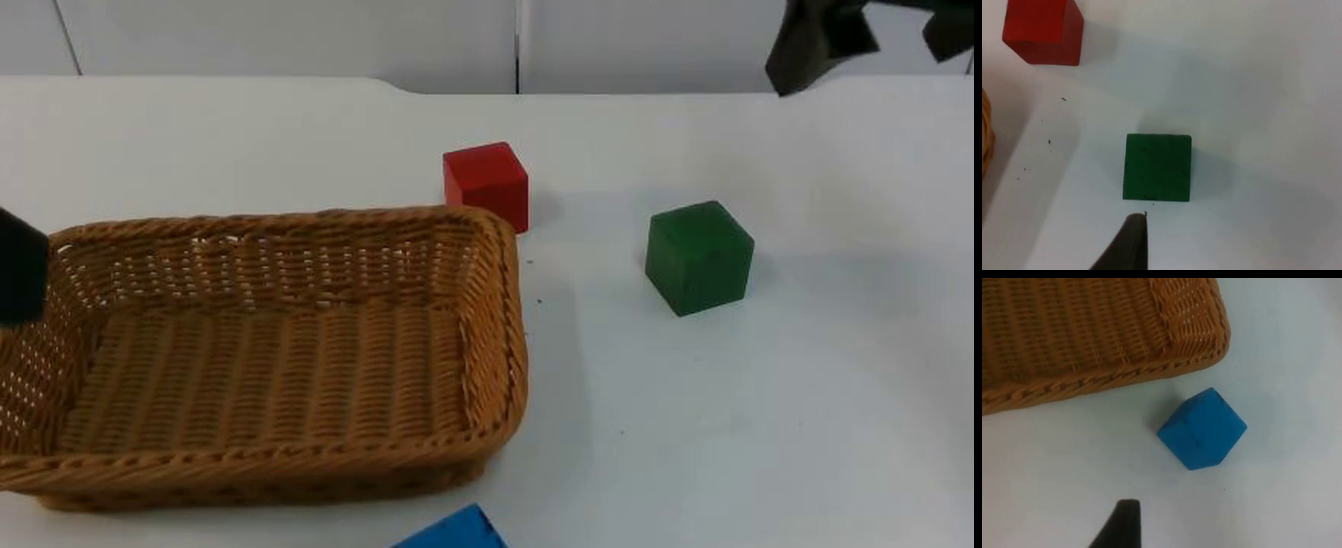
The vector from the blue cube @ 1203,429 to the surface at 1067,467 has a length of 11.6cm.
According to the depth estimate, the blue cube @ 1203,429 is 35.8cm from the camera.
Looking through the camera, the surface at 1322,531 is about 45.2cm away.
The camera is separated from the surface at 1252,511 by 41.9cm.
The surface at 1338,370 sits 52.5cm from the camera.
